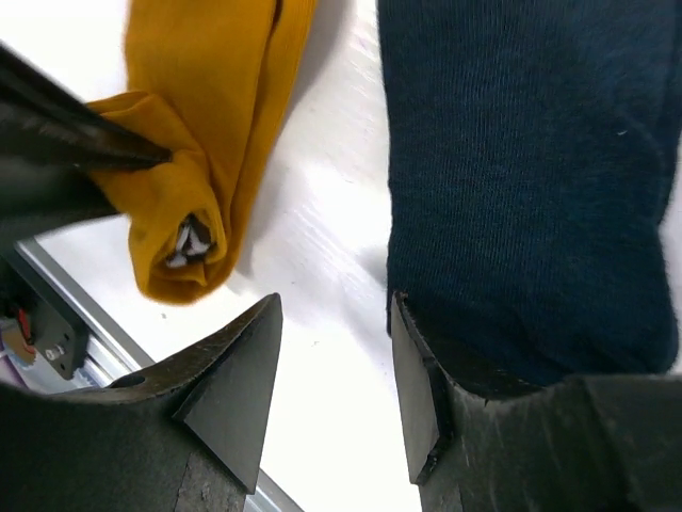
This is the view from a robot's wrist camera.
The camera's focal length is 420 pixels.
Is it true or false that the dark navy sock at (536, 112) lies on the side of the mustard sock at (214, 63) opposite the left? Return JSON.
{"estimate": "true"}
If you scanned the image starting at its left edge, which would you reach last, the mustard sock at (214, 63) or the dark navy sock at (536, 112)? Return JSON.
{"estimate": "the dark navy sock"}
